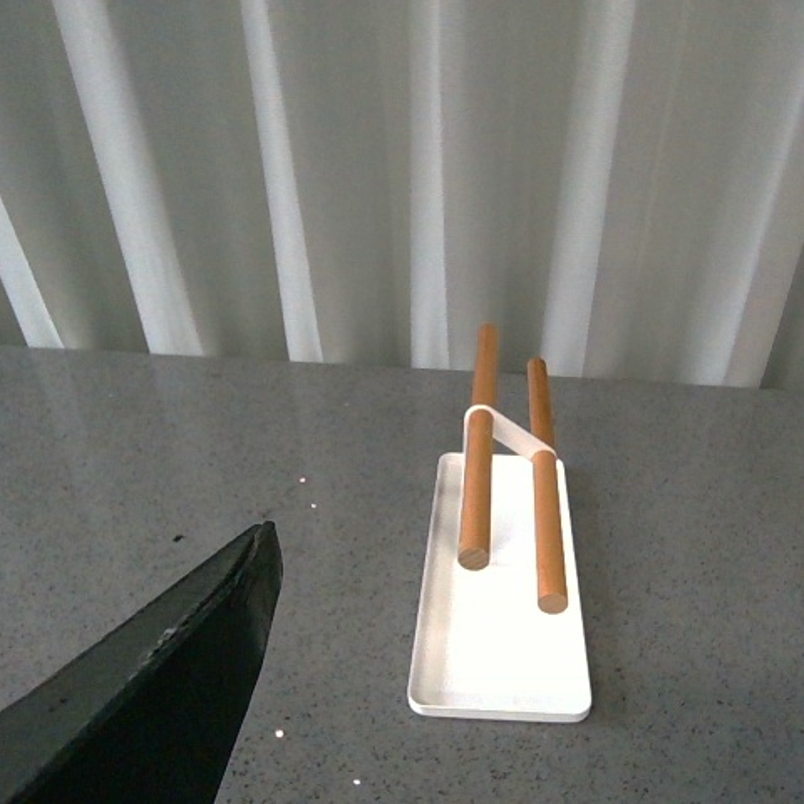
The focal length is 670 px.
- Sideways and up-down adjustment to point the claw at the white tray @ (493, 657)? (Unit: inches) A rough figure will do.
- 0 in to the left and 10 in down
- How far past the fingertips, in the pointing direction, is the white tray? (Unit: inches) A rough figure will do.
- 8 in
